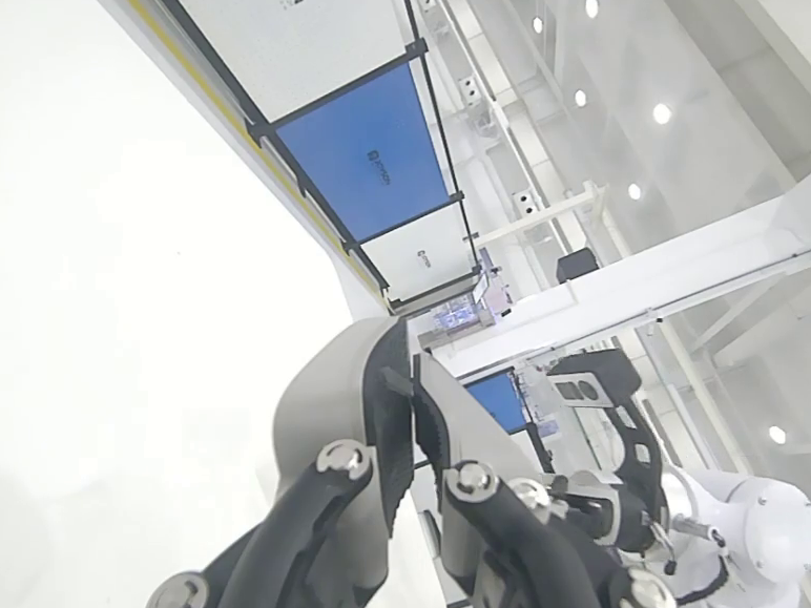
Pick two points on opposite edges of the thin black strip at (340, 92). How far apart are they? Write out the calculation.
True size ≈ 70.5 cm
Opposite edges: (277, 129), (425, 43)
Apparent size = √((425 − 277)² + (129 − 43)²) = 171 px
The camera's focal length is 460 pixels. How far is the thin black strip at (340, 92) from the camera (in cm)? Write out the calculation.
Depth = focal length × true size / apparent size = 460 × 70.5 / 171 = 189.6 cm
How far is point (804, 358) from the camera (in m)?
3.456
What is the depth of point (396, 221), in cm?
276.7
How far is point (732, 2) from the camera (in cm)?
311.0
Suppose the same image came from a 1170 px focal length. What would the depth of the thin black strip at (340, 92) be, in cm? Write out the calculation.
Depth = focal length × true size / apparent size = 1170 × 70.5 / 171 = 482.4 cm
